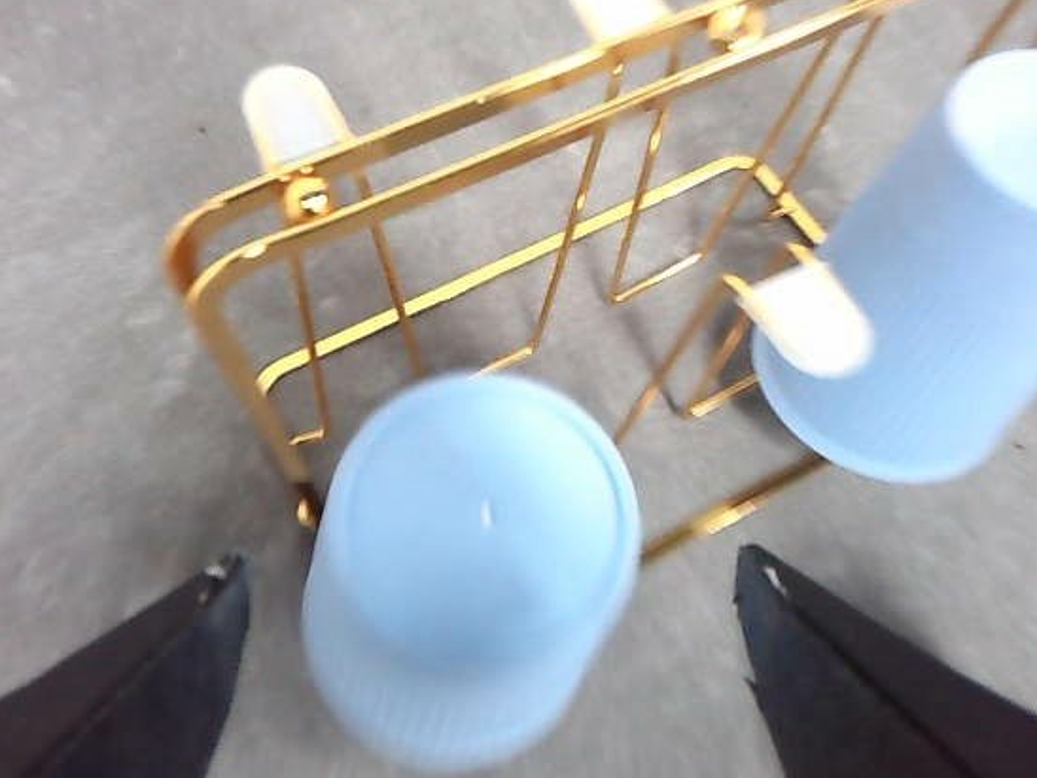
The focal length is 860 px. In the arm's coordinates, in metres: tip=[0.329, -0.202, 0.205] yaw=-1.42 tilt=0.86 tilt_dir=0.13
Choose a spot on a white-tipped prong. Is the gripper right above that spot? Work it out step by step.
White-tipped prong: at (803, 322)
Going straight down, the gripper lands at: (498, 619)
Error right in the image ≈ 0.064 m
Error up in the image ≈ 0.060 m
Image right, in the arm's axes = (cos(yaw), sin(yaw)) = (cos(-1.42), sin(-1.42)) = (0.150, -0.989)
Image up, in the arm's axes = (-sin(yaw), cos(yaw)) = (0.989, 0.150)
Move = error right × image right + error up × image up = 0.064 × (0.150, -0.989) + 0.060 × (0.989, 0.150) = (0.069, -0.054) m
Goal = tip + move = (0.329, -0.202) + (0.069, -0.054) = (0.398, -0.256) m
Distance to move = √(0.069² + (-0.054)²) = 0.088 m
Lined up (within 0.02 m)? 0.088 ≥ 0.02, so no
